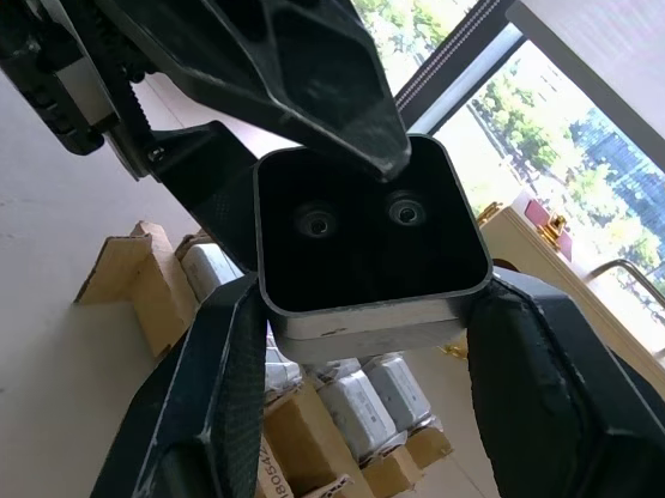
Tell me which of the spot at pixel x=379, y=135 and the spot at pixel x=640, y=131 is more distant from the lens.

the spot at pixel x=640, y=131

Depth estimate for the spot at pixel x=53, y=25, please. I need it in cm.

about 10.1 centimeters

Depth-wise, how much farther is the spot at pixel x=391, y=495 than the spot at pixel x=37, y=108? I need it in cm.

about 13.3 centimeters

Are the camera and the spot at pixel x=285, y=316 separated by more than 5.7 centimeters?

yes

